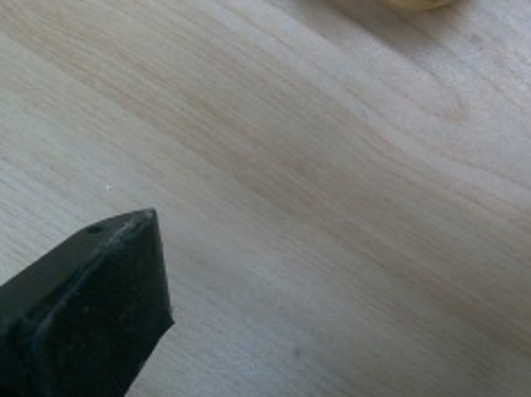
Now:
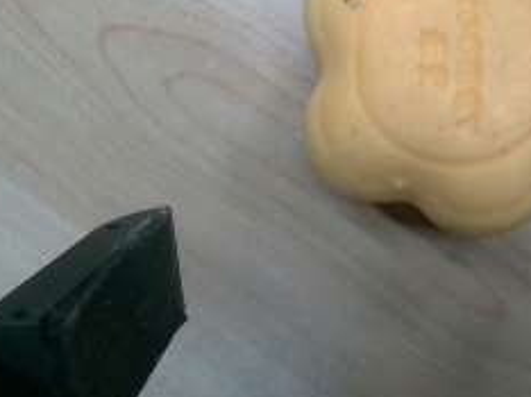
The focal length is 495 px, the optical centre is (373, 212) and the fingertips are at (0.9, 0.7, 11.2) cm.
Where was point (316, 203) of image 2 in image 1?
[270, 7]
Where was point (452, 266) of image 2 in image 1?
[413, 68]
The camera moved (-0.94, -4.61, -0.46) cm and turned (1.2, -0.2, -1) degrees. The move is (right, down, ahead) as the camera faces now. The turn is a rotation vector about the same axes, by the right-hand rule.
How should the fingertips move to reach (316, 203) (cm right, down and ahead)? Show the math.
Match in image 1: (270, 7)
Lens distortion: small
Without the rotation = (270, 7) rotated by (-1.2, 0.2, 1) degrees = (276, 17)
Shift in y = 17 - 203 = -186 px
Pixels from centre = 17 - 212 = -195 px
Depth = (focal length · move down - pixels from centre · move ahead) / shift = (495 · (-4.61) - (-195) · (-0.46)) / (-186) = (-2281.95 - 89.7) / (-186) = -2371.65 / (-186) = 12.8 cm
Right of the camera = (x - centre x) · depth / focal length = (316 - 373) · 12.8 / 495 = -1.5 cm
Down from the camera = (y - centre y) · depth / focal length = (203 - 212) · 12.8 / 495 = -0.2 cm
Offset = (right, down, depth) - fingertips = (-1.5, -0.2, 12.8) - (0.9, 0.7, 11.2) = (-2.4, -0.9, 1.6) cm
Between the fingers? no
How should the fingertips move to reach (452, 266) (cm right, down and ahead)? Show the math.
Match in image 1: (413, 68)
Lens distortion: small
Without the rotation = (413, 68) rotated by (-1.2, 0.2, 1) degrees = (417, 80)
Shift in y = 80 - 266 = -186 px
Pixels from centre = 80 - 212 = -132 px
Depth = (focal length · move down - pixels from centre · move ahead) / shift = (495 · (-4.61) - (-132) · (-0.46)) / (-186) = (-2281.95 - 60.72) / (-186) = -2342.67 / (-186) = 12.6 cm
Right of the camera = (x - centre x) · depth / focal length = (452 - 373) · 12.6 / 495 = 2.0 cm
Down from the camera = (y - centre y) · depth / focal length = (266 - 212) · 12.6 / 495 = 1.4 cm
Offset = (right, down, depth) - fingertips = (2.0, 1.4, 12.6) - (0.9, 0.7, 11.2) = (1.1, 0.7, 1.4) cm
Between the fingers? maybe
